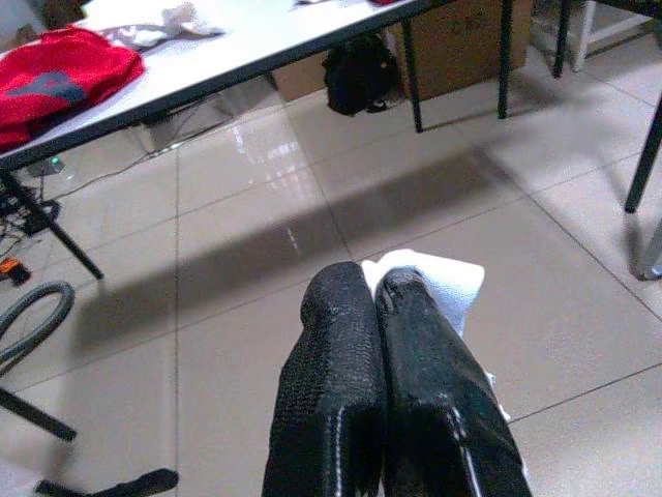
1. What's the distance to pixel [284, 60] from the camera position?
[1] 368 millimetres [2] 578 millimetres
[2]
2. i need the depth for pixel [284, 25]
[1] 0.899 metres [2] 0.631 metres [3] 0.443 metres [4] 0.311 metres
[2]
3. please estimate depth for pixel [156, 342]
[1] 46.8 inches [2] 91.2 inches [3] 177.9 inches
[1]
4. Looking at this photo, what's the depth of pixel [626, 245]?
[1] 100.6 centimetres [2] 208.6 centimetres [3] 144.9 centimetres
[1]
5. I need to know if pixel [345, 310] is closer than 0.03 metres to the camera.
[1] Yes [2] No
[2]
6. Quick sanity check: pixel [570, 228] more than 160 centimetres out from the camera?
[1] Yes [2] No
[2]
